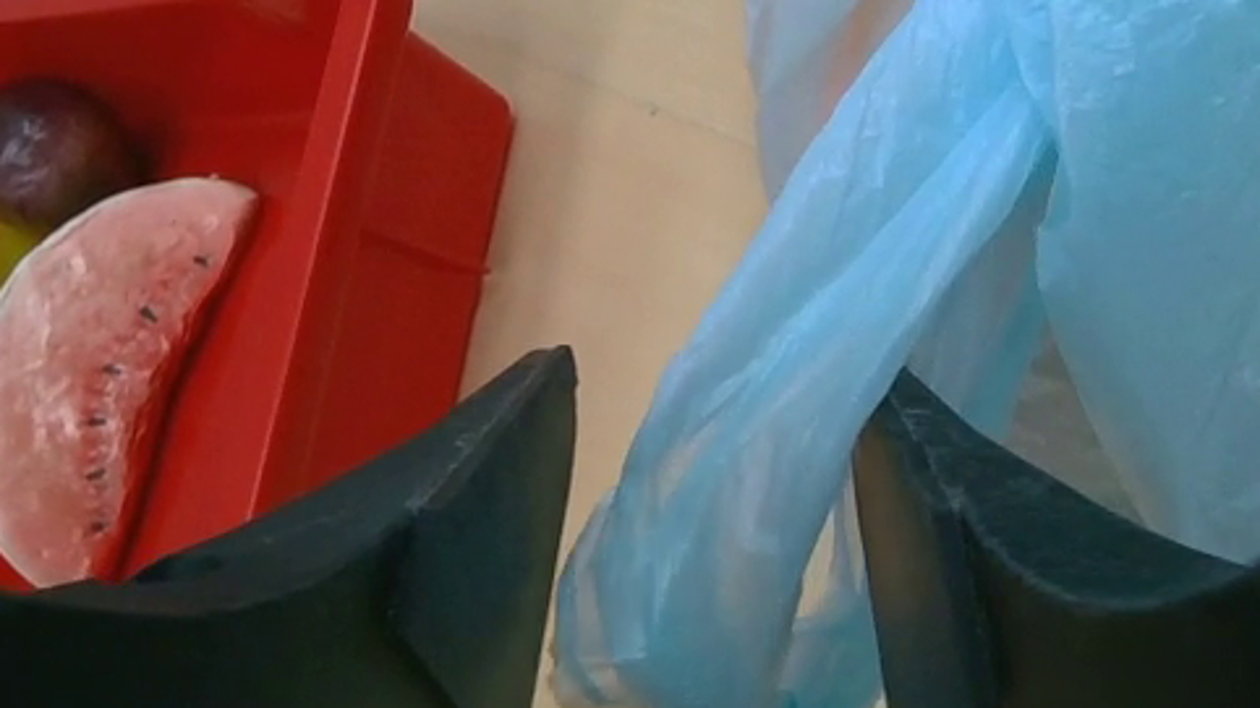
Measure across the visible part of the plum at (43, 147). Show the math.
True size ≈ 5.1 cm
Opposite edges: (11, 87), (77, 212)
Size in the image = sqrt((77 - 11)^2 + (212 - 87)^2) = 141 px
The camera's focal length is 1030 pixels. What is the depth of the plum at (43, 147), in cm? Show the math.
Depth = focal length * true size / size in the image = 1030 * 5.1 / 141 = 37.3 cm
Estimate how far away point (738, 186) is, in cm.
28.8
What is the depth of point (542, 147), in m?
0.325
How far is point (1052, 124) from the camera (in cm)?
10.1
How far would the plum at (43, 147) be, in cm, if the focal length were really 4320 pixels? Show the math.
Depth = focal length * true size / size in the image = 4320 * 5.1 / 141 = 156.3 cm
